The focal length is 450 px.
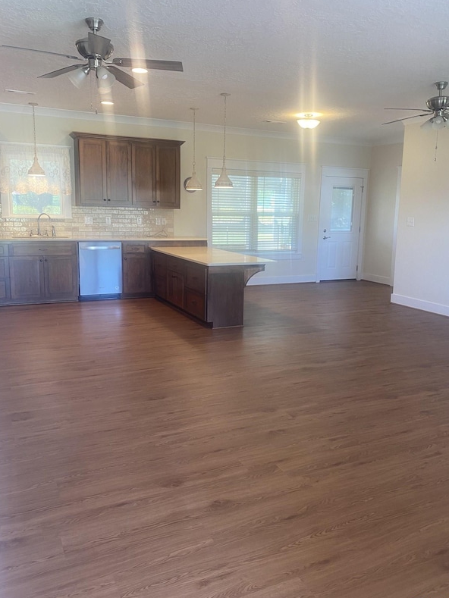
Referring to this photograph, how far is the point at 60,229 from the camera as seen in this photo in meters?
6.99

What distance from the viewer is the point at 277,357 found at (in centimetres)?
433

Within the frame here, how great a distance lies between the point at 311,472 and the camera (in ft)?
8.01

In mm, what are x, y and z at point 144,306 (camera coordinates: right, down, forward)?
(-1151, 109, 6544)

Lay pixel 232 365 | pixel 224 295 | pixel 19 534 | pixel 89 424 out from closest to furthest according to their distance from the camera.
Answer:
pixel 19 534, pixel 89 424, pixel 232 365, pixel 224 295

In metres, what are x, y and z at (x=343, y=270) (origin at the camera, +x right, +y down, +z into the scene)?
(2.43, -0.58, 9.30)

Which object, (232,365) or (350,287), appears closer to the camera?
(232,365)

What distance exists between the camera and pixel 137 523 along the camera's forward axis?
2.02 metres

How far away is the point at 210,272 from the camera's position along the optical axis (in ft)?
16.6

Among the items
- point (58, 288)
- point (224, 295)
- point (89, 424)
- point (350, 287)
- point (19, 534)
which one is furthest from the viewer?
point (350, 287)

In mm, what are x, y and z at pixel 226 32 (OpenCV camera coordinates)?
(15, -2110, 3572)

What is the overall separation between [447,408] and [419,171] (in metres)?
4.27

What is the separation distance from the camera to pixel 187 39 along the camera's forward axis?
3739 mm

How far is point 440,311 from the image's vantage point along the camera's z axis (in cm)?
628

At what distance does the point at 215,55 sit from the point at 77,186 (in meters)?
3.55

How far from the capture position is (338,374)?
3899 millimetres

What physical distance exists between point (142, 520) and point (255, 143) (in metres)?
7.21

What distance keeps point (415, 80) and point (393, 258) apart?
4.40 m

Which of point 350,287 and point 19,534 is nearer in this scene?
point 19,534

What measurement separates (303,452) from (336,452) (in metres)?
0.19

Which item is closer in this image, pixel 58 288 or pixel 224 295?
pixel 224 295

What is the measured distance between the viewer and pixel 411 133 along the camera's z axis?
6541mm

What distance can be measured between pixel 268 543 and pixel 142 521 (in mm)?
565
